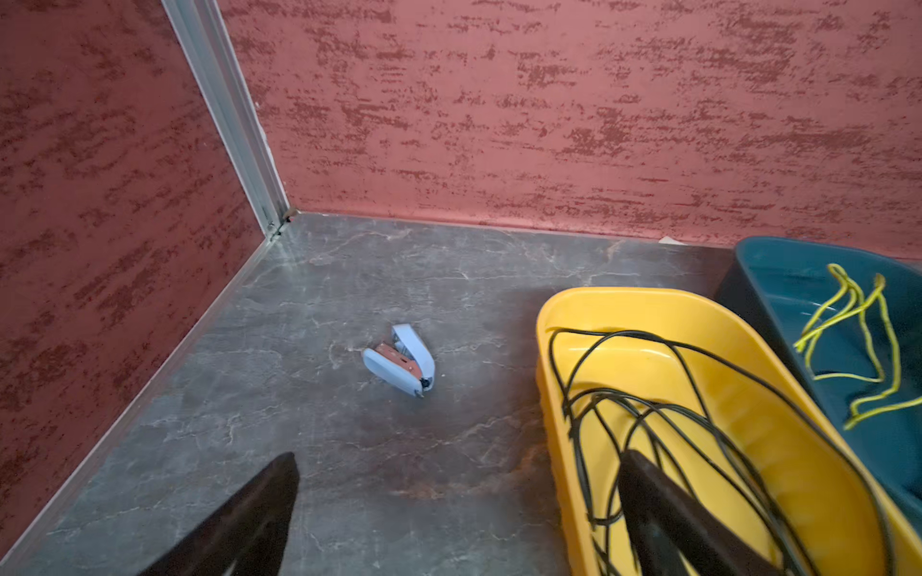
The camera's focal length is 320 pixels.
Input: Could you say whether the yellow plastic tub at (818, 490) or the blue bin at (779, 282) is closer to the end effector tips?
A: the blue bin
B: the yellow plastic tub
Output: B
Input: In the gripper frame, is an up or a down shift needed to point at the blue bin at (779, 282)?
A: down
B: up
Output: A
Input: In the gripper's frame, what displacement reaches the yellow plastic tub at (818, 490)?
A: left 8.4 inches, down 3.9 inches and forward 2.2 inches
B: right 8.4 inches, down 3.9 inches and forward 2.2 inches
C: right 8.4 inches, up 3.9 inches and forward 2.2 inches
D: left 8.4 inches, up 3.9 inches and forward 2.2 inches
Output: B
